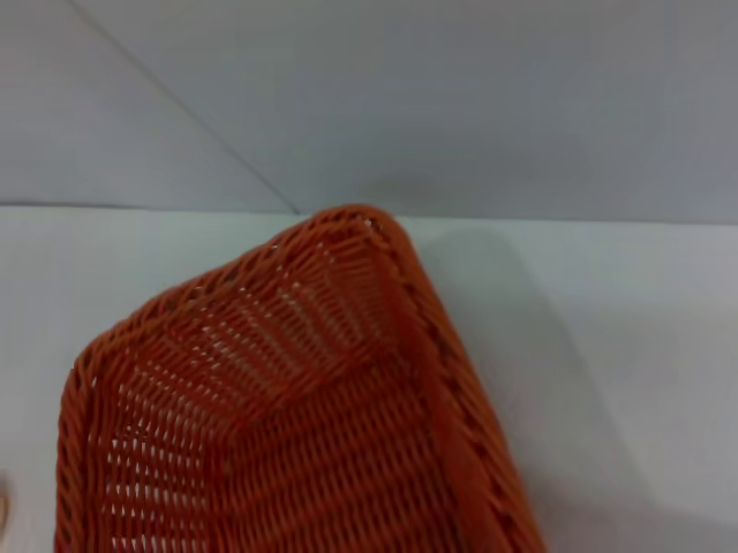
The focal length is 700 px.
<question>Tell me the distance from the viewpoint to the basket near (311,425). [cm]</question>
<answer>43.3 centimetres</answer>
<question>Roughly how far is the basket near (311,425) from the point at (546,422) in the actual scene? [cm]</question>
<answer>14.4 centimetres</answer>
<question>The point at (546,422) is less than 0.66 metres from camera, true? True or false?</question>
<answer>true</answer>
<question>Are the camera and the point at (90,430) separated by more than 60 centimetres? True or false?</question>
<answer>false</answer>
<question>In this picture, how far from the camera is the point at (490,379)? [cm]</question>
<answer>39.9 centimetres</answer>
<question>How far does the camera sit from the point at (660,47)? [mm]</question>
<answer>264 millimetres</answer>
